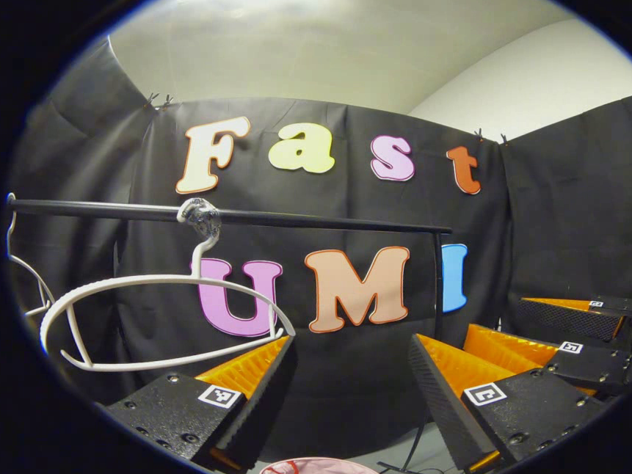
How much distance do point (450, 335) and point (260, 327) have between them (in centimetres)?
60.6

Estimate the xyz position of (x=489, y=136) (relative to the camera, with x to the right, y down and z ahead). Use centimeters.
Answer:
(97.1, -66.5, 95.1)

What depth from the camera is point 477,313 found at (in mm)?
621

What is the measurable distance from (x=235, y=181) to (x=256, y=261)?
10.50 inches

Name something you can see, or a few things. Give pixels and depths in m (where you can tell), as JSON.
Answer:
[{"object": "white hanger", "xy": [163, 316]}, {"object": "black rail", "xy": [294, 219], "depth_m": 0.267}]

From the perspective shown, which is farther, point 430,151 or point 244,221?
point 430,151

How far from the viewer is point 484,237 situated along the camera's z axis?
0.70 meters

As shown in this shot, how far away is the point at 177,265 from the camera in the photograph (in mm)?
601

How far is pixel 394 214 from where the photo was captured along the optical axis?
2.264 feet

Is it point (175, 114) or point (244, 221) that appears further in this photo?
point (175, 114)

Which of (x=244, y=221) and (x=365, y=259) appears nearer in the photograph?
(x=244, y=221)

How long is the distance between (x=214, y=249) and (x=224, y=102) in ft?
2.07

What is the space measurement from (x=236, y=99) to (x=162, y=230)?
0.60m

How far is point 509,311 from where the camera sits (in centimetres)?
58.5

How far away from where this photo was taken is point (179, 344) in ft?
1.86

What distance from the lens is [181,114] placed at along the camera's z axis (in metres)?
0.71

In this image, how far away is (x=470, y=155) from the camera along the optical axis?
802 mm

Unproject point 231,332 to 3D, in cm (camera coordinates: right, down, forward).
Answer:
(-25.3, 30.8, 60.0)
